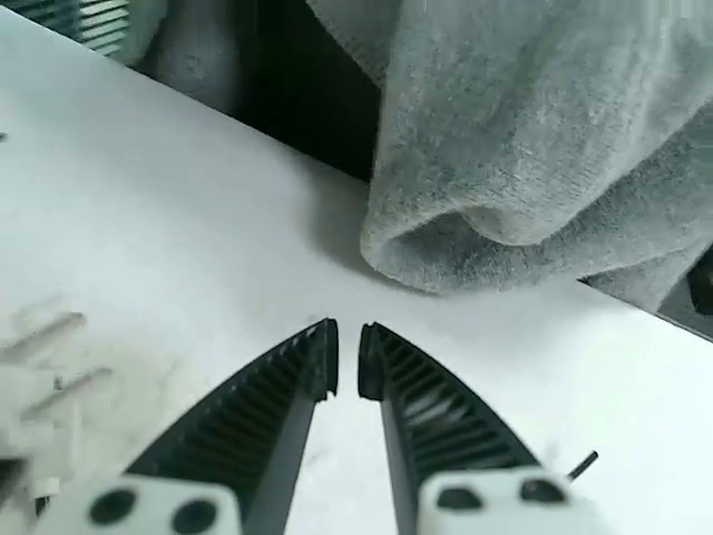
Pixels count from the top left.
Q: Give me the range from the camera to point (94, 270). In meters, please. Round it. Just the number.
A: 0.32
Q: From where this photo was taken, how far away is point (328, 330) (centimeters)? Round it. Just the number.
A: 13
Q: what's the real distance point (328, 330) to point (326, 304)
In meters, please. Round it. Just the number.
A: 0.22
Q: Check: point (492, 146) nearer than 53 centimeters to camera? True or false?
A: true
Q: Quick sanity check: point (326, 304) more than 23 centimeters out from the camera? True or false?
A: true
